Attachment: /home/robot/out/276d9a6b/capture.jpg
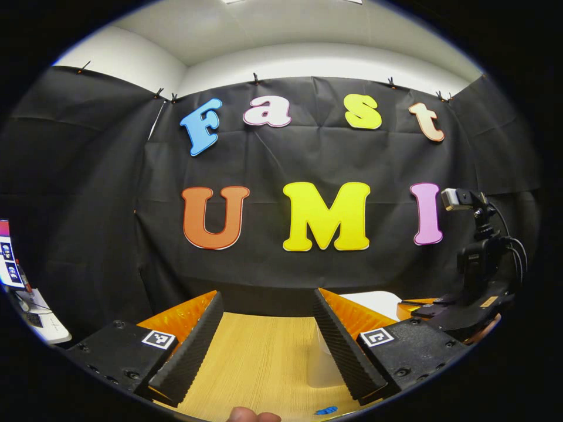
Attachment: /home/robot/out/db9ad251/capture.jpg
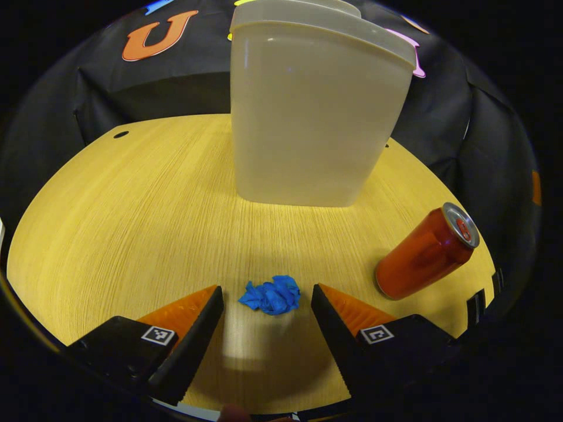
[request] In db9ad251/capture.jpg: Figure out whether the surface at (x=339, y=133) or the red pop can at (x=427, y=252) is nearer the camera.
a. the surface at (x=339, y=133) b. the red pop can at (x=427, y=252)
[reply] b. the red pop can at (x=427, y=252)
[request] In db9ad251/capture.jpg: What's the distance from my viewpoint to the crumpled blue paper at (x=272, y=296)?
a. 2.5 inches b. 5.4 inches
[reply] b. 5.4 inches
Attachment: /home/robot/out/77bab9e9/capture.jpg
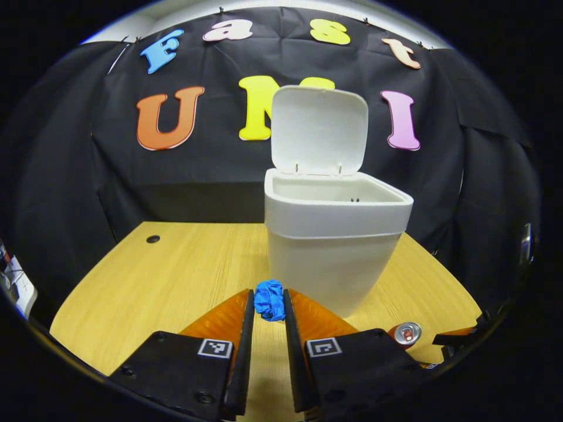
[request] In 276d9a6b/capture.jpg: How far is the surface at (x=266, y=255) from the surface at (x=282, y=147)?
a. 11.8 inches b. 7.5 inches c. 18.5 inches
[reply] c. 18.5 inches
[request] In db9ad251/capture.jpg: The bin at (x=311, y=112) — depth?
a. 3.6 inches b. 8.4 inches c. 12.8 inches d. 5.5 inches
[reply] d. 5.5 inches
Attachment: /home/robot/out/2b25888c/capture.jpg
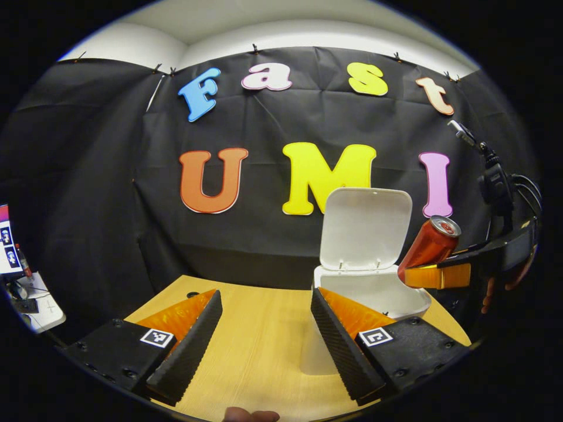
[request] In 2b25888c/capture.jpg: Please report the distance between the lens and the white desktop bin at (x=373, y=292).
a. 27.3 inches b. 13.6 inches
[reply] b. 13.6 inches
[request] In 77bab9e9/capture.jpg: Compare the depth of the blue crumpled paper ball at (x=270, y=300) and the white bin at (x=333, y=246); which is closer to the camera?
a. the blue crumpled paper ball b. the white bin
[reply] a. the blue crumpled paper ball
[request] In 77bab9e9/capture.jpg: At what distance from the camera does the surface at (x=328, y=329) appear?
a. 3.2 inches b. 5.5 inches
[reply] a. 3.2 inches
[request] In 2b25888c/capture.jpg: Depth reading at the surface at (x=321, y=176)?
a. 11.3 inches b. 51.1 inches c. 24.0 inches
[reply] c. 24.0 inches
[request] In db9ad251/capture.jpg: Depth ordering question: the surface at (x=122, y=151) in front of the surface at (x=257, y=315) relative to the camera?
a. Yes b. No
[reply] b. No
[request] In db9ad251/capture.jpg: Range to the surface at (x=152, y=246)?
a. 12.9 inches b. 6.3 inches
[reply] b. 6.3 inches
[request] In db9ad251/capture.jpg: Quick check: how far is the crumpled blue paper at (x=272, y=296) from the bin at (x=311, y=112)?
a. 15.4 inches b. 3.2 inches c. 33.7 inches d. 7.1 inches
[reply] d. 7.1 inches
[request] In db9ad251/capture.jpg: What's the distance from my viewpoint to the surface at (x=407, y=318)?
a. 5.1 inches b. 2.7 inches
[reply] b. 2.7 inches
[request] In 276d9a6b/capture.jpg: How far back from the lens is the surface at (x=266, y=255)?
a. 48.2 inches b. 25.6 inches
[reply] b. 25.6 inches
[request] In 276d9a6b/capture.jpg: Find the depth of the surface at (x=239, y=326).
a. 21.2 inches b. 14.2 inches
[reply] a. 21.2 inches
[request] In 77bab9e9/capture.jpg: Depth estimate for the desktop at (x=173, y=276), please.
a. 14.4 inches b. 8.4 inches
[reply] a. 14.4 inches
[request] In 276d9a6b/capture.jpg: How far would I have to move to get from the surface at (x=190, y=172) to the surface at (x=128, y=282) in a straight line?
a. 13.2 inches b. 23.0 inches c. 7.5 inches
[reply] b. 23.0 inches
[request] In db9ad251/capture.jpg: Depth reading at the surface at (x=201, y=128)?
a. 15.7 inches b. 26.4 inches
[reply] a. 15.7 inches
